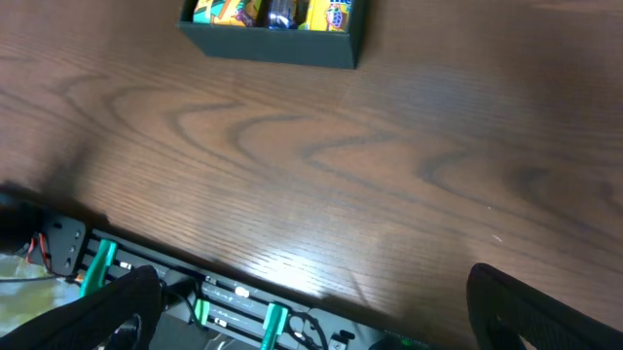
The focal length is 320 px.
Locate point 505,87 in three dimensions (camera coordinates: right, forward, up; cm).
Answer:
(21.8, 34.6, 9.6)

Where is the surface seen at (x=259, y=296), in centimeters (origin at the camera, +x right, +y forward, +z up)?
(-5.5, 35.0, -13.6)

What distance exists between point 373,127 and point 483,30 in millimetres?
167

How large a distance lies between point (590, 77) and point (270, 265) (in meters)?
0.404

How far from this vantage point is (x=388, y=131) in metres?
0.365

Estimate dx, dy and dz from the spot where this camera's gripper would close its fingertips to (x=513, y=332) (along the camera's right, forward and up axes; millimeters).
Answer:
(47, -23, -2)

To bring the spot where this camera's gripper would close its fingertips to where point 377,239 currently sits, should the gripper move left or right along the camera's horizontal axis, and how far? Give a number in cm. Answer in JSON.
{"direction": "right", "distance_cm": 7.6}

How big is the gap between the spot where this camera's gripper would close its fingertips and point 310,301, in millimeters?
283

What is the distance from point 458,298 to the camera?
325 mm

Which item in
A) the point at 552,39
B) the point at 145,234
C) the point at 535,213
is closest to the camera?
the point at 535,213

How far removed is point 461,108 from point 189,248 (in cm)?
36.5

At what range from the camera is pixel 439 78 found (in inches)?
14.25

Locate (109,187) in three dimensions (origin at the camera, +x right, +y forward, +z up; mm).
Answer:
(-275, 432, -19)

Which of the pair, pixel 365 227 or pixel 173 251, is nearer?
pixel 365 227

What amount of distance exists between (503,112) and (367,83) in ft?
0.502

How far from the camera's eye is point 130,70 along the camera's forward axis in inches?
17.85

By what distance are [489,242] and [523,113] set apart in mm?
145

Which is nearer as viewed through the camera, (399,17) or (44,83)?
(399,17)

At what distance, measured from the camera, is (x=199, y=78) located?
0.428 m

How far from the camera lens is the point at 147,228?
0.411m

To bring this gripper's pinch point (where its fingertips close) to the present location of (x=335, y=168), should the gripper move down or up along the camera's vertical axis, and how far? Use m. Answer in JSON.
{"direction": "up", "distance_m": 0.041}

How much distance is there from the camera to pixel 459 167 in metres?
0.344

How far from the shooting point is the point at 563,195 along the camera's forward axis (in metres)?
0.320

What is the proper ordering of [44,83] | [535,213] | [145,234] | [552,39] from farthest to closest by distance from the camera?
[44,83] → [145,234] → [552,39] → [535,213]

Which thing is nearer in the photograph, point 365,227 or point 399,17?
point 365,227

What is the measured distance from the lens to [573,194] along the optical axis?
31.8 cm

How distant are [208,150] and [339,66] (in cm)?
19.6
